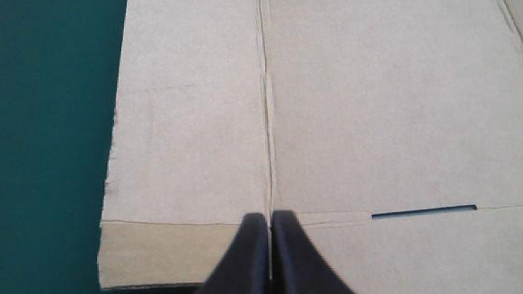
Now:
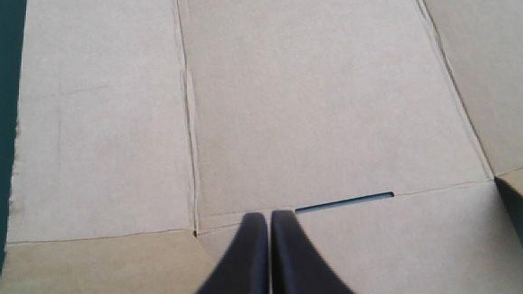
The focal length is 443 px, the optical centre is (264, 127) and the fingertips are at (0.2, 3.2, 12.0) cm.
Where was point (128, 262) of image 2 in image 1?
[212, 246]
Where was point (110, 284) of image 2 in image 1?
[200, 262]
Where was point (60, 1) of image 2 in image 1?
[156, 5]
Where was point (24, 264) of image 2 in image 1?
[120, 239]
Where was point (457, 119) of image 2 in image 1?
out of view
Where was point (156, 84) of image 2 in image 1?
[237, 86]
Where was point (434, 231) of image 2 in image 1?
[521, 248]
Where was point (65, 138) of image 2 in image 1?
[156, 130]
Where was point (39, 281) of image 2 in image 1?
[135, 253]
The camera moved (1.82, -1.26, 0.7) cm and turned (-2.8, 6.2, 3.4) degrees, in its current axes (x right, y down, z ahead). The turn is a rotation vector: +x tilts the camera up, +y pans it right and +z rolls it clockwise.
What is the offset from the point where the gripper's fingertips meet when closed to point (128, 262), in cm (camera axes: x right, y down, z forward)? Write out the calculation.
Same point in image 1: (212, 246)
Lens distortion: small
Without the rotation = (212, 246) rotated by (2.8, -6.2, -3.4) degrees = (170, 229)
Disparity in x = 170 - 128 = 42 px
Pixels from centre = 170 - 264 = -94 px
Depth = (focal length × move right - pixels from centre × move ahead) / disparity = (443 × 1.82 - (-94) × 0.7) / 42 = (806.26 - (-65.8)) / 42 = 872.06 / 42 = 20.8 cm
Right of the camera = (x - centre x) × depth / focal length = (128 - 264) × 20.8 / 443 = -6.4 cm
Down from the camera = (y - centre y) × depth / focal length = (262 - 127) × 20.8 / 443 = 6.3 cm
Offset = (right, down, depth) - fingertips = (-6.4, 6.3, 20.8) - (0.2, 3.2, 12.0) = (-6.6, 3.1, 8.8) cm
Between the fingers? no
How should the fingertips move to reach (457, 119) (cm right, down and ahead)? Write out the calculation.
Same point in image 1: out of view, so can't triangulate
Depth by eye ≈ 27.1 cm
Right of the camera = (x - centre x) × depth / focal length = (457 - 264) × 27.1 / 443 = 11.8 cm
Down from the camera = (y - centre y) × depth / focal length = (119 - 127) × 27.1 / 443 = -0.5 cm
Offset = (right, down, depth) - fingertips = (11.8, -0.5, 27.1) - (0.2, 3.2, 12.0) = (11.6, -3.7, 15.1) cm
Between the fingers? no
